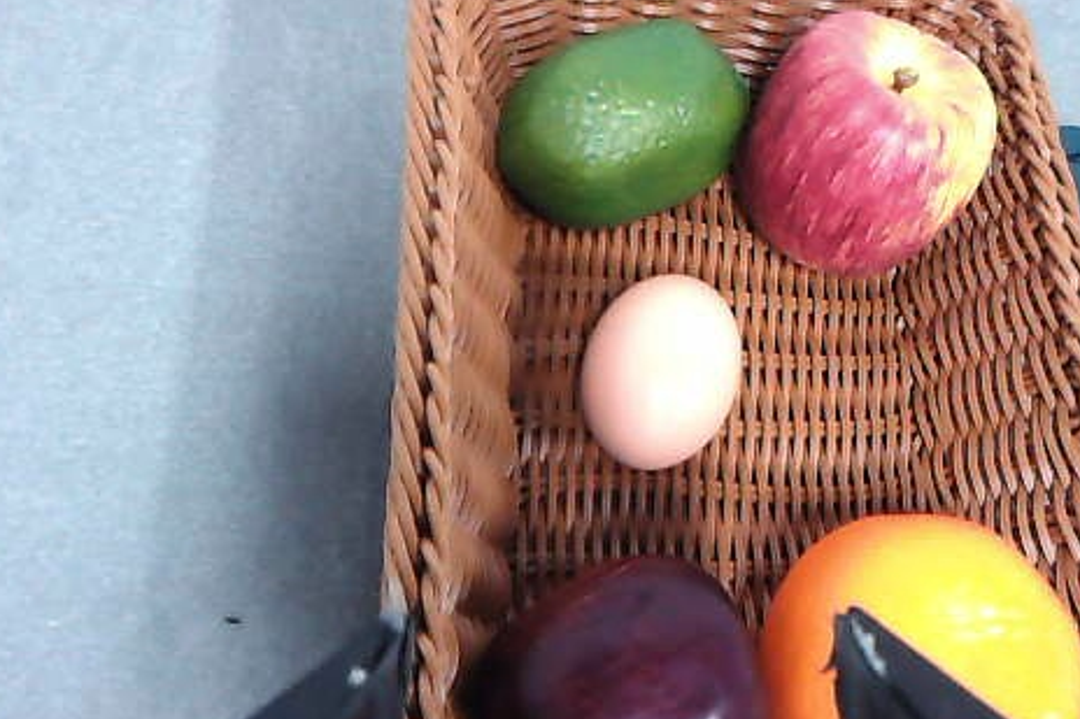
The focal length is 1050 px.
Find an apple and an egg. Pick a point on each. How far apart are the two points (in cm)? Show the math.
Apple: at (869, 147), depth: about 29.3 cm
Egg: at (662, 361), depth: about 28.4 cm
Gap in the image plane: about 8.3 cm
Depth gap = 29.3 - 28.4 = 0.9 cm
Total distance = sqrt(gap in the image plane^2 + depth gap^2) = sqrt(8.3^2 + 0.9^2) = 8.3 cm
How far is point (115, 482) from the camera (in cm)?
28.6
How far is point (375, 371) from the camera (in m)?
0.315
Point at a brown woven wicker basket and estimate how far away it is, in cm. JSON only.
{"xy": [946, 385], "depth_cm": 33.2}
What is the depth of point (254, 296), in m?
0.316
